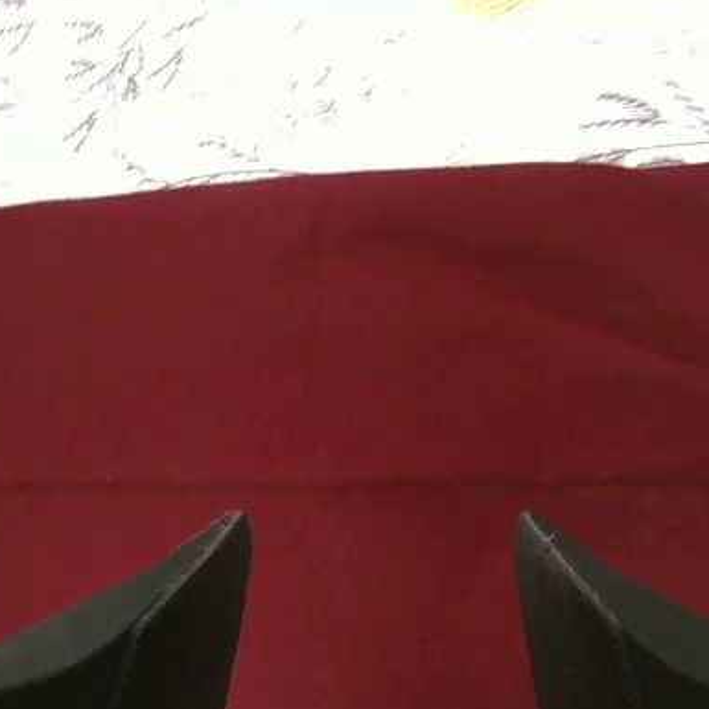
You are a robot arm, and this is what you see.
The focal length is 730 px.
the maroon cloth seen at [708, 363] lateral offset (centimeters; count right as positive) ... +9.5
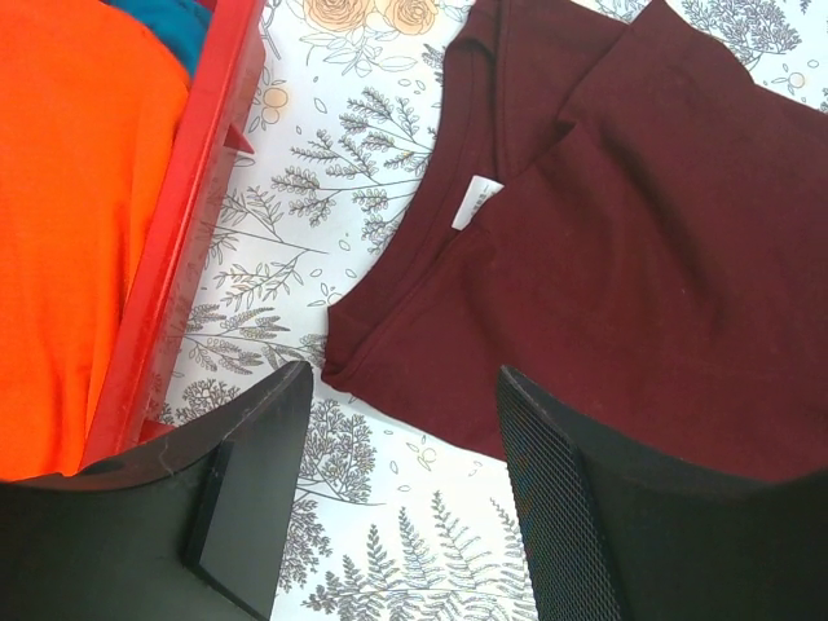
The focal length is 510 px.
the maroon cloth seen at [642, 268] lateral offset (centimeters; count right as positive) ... +12.5
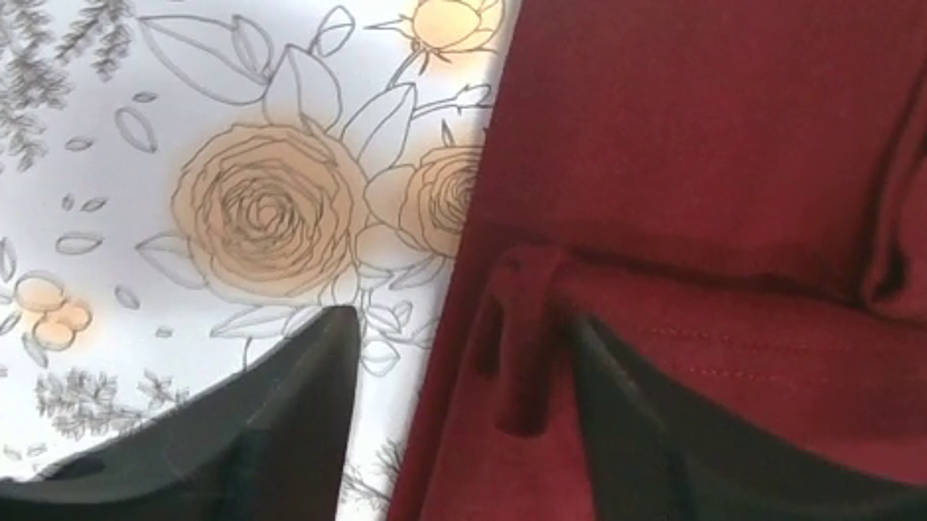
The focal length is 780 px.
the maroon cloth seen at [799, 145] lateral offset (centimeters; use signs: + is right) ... +7.3
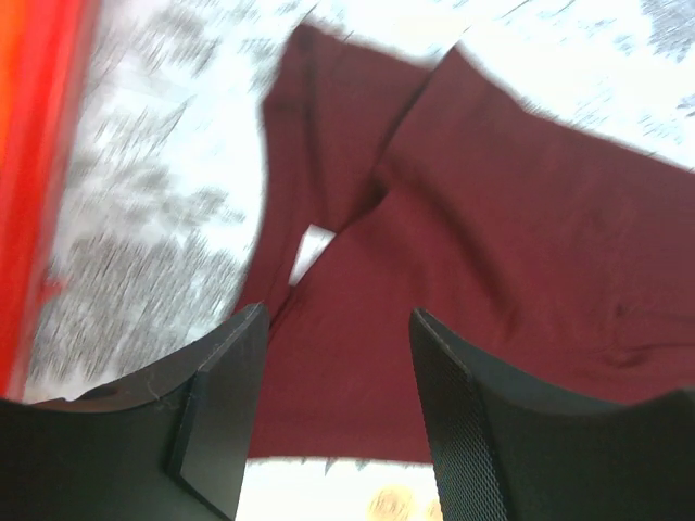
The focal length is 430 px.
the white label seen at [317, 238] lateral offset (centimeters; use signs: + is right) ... -1.1
